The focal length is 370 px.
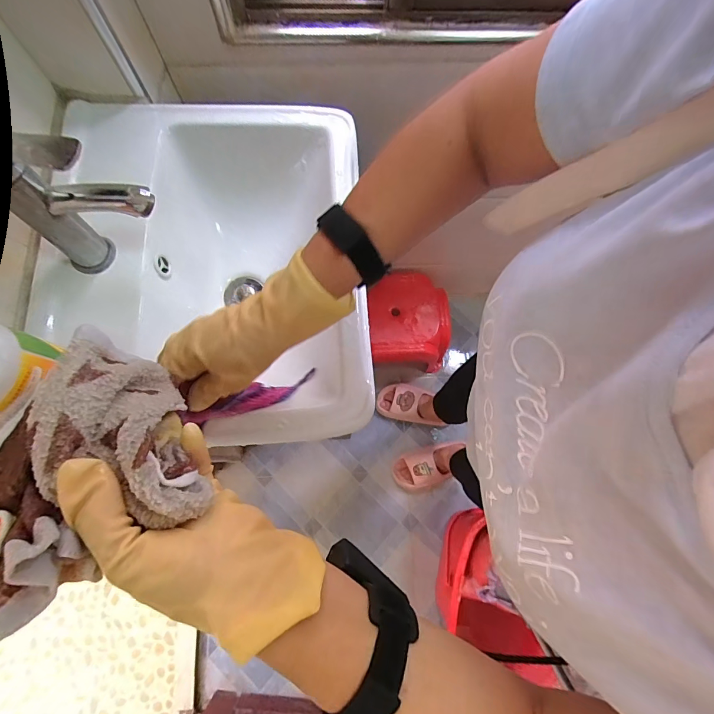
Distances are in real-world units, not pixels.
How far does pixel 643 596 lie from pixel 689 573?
23 millimetres

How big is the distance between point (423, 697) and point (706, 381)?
0.711ft

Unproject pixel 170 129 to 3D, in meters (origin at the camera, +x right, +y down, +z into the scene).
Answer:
(-0.244, -0.298, 0.486)

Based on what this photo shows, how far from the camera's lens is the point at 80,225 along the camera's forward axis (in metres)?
0.370

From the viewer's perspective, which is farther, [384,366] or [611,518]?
[384,366]

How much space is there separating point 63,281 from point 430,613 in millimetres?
1210

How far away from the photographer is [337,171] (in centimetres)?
51.9

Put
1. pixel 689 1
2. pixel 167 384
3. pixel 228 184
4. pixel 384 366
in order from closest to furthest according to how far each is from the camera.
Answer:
pixel 689 1, pixel 167 384, pixel 228 184, pixel 384 366

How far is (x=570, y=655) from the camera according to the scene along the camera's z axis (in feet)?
0.599

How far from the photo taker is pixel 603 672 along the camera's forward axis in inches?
6.55

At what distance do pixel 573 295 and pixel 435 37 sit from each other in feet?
1.832

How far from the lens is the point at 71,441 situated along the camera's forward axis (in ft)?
0.642

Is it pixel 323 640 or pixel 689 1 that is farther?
pixel 323 640

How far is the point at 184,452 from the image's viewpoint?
253 mm

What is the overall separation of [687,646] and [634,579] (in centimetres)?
2.5

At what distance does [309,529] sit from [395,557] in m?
0.283

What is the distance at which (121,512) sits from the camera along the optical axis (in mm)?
198

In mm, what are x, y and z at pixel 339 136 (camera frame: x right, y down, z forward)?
(-23, -296, 499)

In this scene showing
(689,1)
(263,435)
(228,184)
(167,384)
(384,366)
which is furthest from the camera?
(384,366)

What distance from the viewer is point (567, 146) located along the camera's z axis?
0.195m

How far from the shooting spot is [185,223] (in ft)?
1.688

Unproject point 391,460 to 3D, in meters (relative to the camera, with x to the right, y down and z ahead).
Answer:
(0.114, 0.341, 1.221)

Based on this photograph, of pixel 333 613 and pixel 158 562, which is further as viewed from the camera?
pixel 333 613
